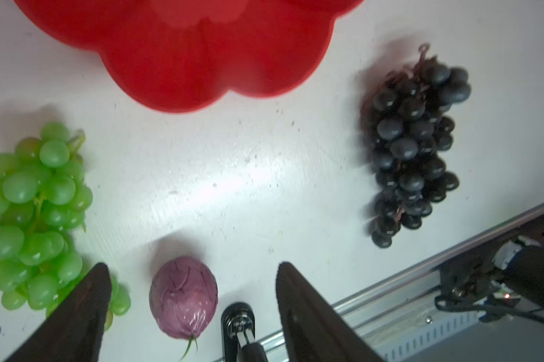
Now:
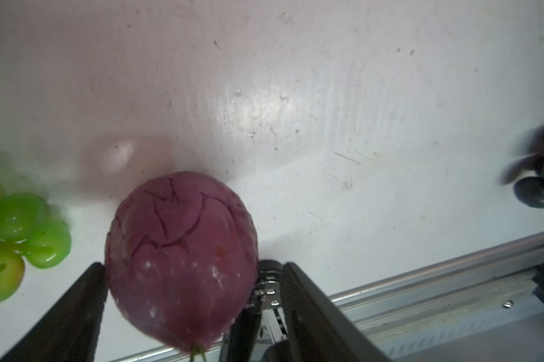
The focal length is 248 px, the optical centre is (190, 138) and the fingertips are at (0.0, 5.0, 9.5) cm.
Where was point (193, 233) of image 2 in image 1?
[185, 285]
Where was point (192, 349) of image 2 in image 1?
[190, 337]
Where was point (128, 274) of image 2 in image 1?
[161, 307]
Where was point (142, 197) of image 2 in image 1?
[163, 271]
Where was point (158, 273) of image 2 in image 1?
[173, 304]
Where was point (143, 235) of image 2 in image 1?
[166, 288]
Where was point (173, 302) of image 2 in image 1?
[179, 314]
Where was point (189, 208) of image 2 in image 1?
[183, 274]
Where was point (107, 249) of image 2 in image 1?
[150, 298]
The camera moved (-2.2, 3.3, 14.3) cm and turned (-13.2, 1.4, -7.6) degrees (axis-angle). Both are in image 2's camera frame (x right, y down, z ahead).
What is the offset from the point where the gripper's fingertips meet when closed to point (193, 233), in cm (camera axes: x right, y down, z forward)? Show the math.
Same point in image 1: (185, 285)
Lens distortion: small
Without the rotation = (185, 285) rotated by (13.2, -1.4, 7.6) degrees = (166, 214)
Parallax in x = 166 − 193 = -27 px
Pixels from centre = 166 − 190 = -24 px
Depth = (focal length × move right − pixels from centre × move ahead) ÷ parallax = (248 × (-2.2) − (-24) × 14.3) ÷ (-27) = (-545.6 − (-343.2)) ÷ (-27) = -202.4 ÷ (-27) = 7.5 cm
Right of the camera ≈ 0.1 cm
Down from the camera ≈ 2.7 cm
From the fingertips = (right, down, depth) − fingertips = (0.1, 2.7, 7.5) − (0.0, 5.0, 9.5) = (0.1, -2.3, -2.0) cm
Would closing now pinch that exact spot? no
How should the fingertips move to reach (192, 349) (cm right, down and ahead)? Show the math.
Same point in image 1: (190, 337)
Lens distortion: small, but non-square pixels can throw off triangulation
Estimated depth ≈ 7.9 cm
Right of the camera ≈ 0.1 cm
Down from the camera ≈ 6.4 cm
From the fingertips = (right, down, depth) − fingertips = (0.1, 6.4, 7.9) − (0.0, 5.0, 9.5) = (0.1, 1.4, -1.6) cm
Would closing now pinch that exact spot? yes
